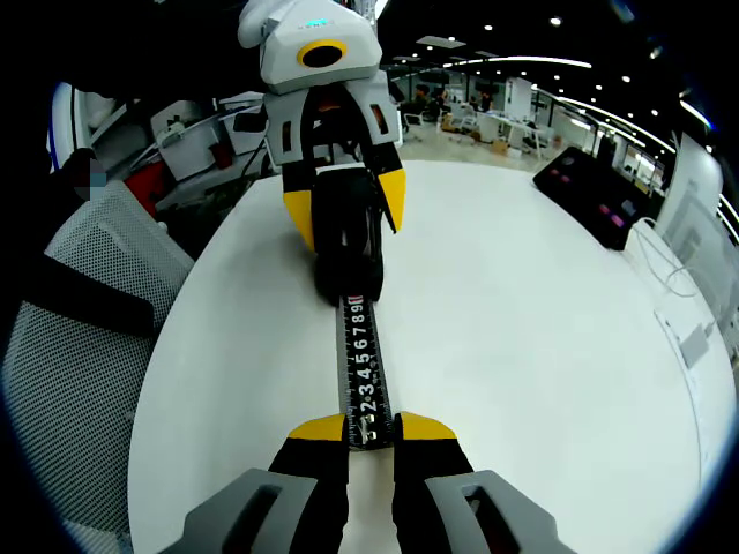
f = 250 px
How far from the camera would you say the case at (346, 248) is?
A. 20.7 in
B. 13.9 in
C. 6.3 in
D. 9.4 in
C. 6.3 in
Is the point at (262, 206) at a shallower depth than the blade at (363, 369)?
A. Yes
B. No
B. No
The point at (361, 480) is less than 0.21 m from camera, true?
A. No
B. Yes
B. Yes
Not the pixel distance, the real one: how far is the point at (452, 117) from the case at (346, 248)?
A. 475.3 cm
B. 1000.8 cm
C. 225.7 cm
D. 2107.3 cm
A. 475.3 cm
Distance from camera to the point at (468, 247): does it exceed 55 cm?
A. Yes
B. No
B. No
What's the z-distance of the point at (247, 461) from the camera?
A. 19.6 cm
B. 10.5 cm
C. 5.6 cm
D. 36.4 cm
B. 10.5 cm
